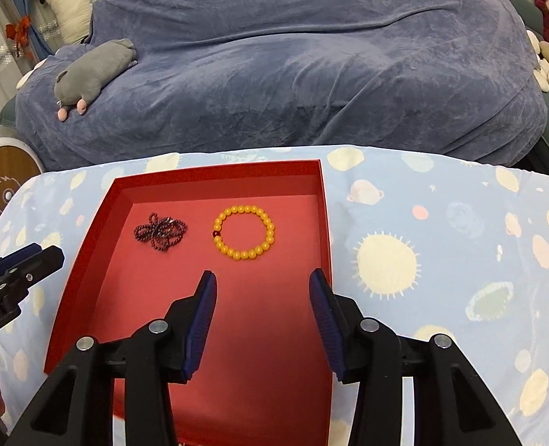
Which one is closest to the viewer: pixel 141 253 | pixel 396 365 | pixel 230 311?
pixel 396 365

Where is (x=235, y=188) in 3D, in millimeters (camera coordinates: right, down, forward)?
(-41, -36, 268)

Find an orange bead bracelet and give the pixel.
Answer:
(245,232)

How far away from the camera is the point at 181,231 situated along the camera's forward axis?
0.258 metres

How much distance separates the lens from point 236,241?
9.78 inches

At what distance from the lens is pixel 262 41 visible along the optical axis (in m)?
0.725

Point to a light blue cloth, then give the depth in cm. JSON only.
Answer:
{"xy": [446, 247], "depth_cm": 21.5}

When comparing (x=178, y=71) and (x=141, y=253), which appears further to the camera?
(x=178, y=71)

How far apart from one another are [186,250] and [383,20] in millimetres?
1047

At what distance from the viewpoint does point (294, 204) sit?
0.870ft

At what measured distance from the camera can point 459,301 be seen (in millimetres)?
182

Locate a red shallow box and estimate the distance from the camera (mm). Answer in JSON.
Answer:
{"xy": [96, 226], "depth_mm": 231}

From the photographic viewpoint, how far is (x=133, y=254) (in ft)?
0.829

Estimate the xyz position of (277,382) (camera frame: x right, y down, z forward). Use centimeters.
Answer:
(0.4, 12.3, 16.9)

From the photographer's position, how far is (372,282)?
0.208 metres

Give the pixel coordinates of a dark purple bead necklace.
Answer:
[160,232]

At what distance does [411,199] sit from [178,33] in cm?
115.6

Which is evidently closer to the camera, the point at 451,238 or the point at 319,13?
the point at 451,238

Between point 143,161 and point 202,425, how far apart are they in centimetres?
35.7

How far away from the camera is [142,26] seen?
0.852 meters

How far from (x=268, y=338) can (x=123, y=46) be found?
127.0cm
